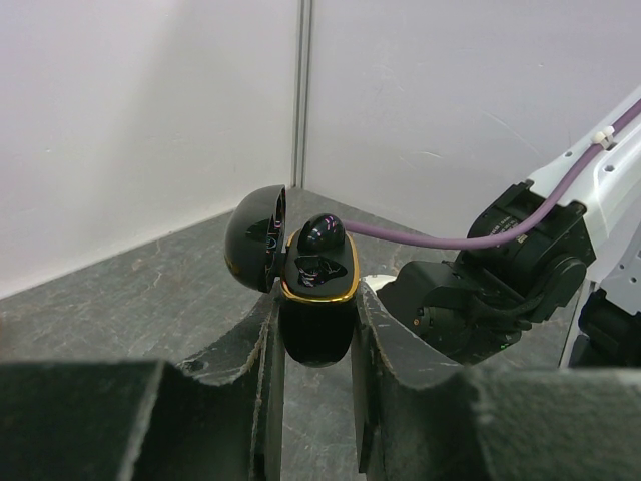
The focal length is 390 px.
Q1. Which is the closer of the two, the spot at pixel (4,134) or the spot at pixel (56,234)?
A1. The spot at pixel (4,134)

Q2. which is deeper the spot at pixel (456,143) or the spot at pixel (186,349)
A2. The spot at pixel (456,143)

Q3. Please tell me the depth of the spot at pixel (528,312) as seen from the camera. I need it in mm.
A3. Roughly 293 mm

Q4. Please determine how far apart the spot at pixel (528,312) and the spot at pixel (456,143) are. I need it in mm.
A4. Roughly 598 mm

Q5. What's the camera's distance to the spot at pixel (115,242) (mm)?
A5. Roughly 739 mm

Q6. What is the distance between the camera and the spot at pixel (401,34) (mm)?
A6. Roughly 807 mm

